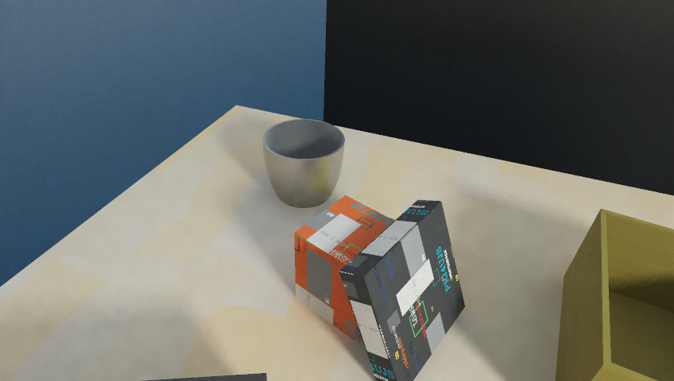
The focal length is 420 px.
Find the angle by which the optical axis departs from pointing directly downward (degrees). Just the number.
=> 53
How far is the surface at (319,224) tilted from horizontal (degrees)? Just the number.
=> 0
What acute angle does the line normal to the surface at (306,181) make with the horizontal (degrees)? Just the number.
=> 5
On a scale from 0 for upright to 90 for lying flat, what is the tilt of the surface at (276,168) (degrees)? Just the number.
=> 2
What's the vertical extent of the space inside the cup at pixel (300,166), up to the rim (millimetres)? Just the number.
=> 51
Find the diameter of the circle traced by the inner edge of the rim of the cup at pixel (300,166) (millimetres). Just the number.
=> 65
